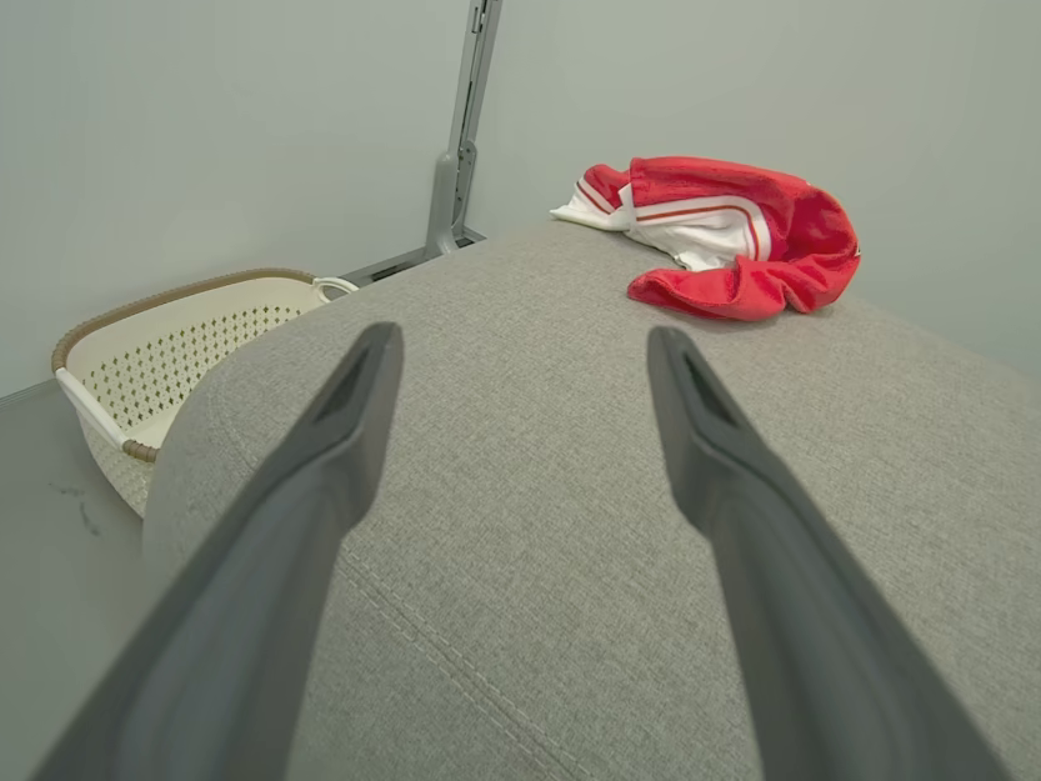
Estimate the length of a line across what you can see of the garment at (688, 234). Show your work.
Actual span ≈ 25.8 cm
Opposite edges: (552, 214), (859, 261)
Span in pixels = √((859 - 552)² + (261 - 214)²) = 311 px
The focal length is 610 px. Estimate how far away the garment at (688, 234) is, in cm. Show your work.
Distance = focal length × actual span / span in pixels = 610 × 25.8 / 311 = 50.6 cm
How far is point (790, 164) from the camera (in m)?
0.795
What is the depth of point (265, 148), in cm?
70.8
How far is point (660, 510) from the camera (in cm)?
28.1
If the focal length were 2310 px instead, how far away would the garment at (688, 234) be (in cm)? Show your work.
Distance = focal length × actual span / span in pixels = 2310 × 25.8 / 311 = 191.6 cm
